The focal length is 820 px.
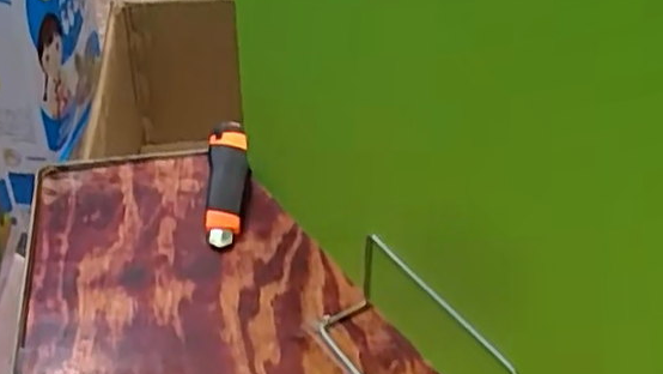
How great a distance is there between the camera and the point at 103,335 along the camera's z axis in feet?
1.988

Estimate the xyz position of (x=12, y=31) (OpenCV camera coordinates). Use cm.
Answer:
(-42.2, -20.6, 103.8)

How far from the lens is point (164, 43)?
1.258 metres

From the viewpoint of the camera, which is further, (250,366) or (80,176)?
(80,176)

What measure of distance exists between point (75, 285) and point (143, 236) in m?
0.077

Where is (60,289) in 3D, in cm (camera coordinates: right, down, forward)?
(-21.8, 8.3, 63.7)

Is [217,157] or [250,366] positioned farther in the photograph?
[217,157]

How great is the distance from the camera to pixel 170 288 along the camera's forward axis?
64.3 cm

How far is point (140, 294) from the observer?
0.630 metres

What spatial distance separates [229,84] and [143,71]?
0.156 meters

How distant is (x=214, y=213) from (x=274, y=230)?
5.4 cm

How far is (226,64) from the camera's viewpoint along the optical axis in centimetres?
123.6

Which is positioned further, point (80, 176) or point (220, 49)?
point (220, 49)

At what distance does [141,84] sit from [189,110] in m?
0.094

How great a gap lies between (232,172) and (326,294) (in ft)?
0.568

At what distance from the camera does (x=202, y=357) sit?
590 mm

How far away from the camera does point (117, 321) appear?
0.615 m

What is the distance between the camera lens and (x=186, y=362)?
586 millimetres

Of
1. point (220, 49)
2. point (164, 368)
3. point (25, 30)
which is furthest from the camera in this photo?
point (220, 49)

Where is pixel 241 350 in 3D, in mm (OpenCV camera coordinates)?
(-67, 120, 595)

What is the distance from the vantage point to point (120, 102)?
1325 mm

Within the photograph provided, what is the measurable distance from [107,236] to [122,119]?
2.239ft

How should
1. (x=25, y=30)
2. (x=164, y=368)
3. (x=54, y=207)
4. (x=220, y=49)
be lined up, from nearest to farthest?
(x=164, y=368) → (x=54, y=207) → (x=25, y=30) → (x=220, y=49)
